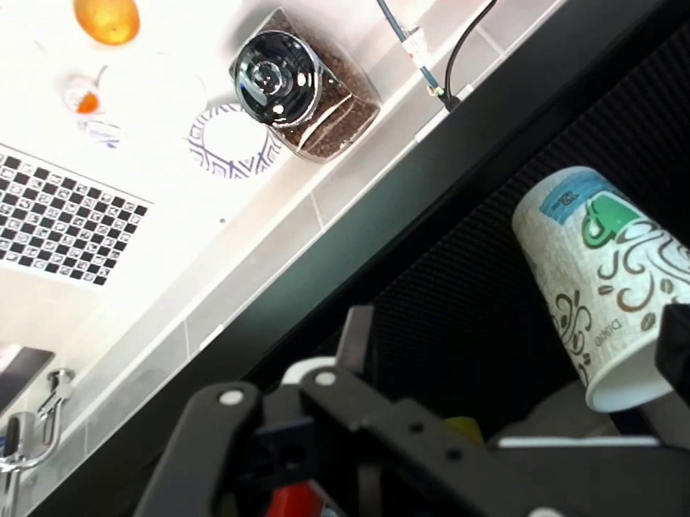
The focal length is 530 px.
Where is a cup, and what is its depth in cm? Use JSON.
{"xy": [614, 268], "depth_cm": 24.3}
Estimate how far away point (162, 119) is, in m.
0.871
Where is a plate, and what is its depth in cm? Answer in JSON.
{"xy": [233, 146], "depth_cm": 93.2}
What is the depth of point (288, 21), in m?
0.754
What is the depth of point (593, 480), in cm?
8.7
